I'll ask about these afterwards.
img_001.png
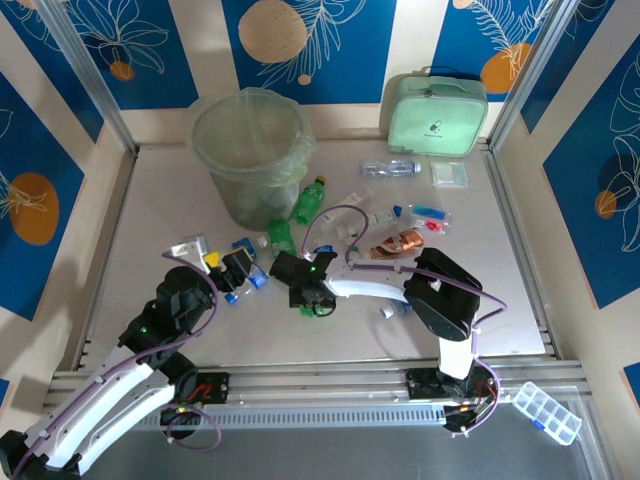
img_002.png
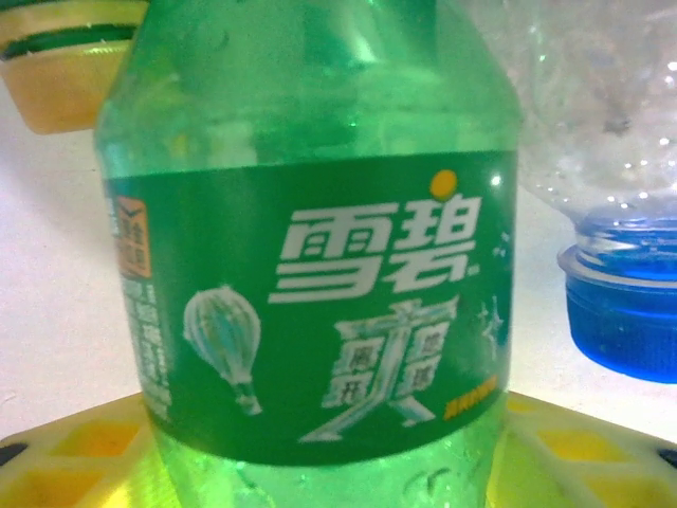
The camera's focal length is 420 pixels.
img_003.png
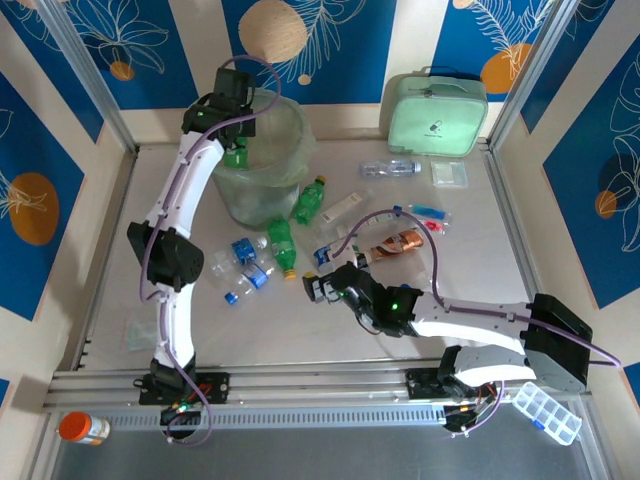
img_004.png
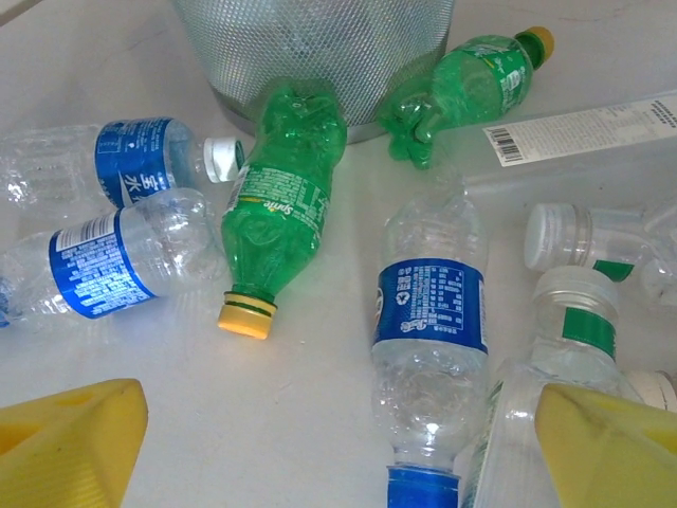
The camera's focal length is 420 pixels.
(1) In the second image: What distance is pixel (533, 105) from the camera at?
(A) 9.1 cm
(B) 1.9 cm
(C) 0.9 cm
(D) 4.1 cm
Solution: (A) 9.1 cm
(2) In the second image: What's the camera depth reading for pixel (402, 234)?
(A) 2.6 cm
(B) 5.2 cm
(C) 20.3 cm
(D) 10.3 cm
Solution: (B) 5.2 cm
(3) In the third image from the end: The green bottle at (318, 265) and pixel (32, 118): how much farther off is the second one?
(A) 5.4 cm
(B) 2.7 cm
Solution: (B) 2.7 cm
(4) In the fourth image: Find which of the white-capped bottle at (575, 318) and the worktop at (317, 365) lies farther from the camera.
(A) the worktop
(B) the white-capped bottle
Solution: (A) the worktop
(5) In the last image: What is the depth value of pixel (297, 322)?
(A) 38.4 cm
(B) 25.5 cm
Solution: (B) 25.5 cm
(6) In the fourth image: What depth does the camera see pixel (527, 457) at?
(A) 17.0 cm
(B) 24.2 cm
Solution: (A) 17.0 cm
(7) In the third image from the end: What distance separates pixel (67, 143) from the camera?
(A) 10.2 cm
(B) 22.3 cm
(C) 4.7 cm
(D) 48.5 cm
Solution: (A) 10.2 cm
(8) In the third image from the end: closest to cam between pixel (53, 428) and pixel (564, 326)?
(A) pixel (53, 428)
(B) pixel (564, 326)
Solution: (A) pixel (53, 428)
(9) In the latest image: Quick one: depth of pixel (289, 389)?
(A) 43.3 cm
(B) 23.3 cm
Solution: (B) 23.3 cm
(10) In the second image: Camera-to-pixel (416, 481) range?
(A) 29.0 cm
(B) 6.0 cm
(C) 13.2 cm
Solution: (B) 6.0 cm
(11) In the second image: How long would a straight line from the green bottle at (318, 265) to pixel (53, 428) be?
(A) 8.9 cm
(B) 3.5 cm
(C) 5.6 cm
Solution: (C) 5.6 cm
